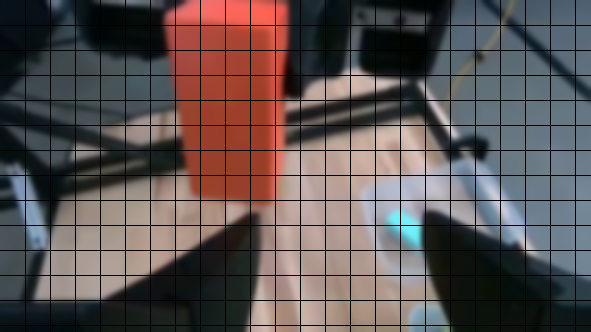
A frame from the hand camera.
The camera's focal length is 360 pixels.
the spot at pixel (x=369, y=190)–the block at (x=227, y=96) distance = 47.6 cm
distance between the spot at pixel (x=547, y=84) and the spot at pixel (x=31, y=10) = 373.2 cm
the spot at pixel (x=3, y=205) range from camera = 68.8 cm
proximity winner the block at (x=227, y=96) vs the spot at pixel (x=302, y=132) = the block at (x=227, y=96)
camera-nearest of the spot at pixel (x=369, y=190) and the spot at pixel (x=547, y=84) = the spot at pixel (x=369, y=190)
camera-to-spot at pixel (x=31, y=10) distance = 291.0 cm
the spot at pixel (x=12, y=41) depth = 263.8 cm
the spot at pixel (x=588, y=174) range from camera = 157.1 cm
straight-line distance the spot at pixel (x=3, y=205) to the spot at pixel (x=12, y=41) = 263.4 cm
